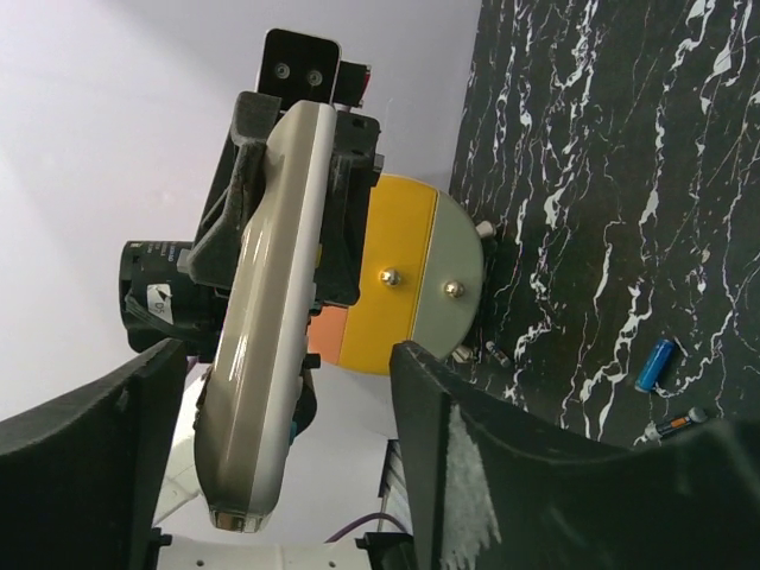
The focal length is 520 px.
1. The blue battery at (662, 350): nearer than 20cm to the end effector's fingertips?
No
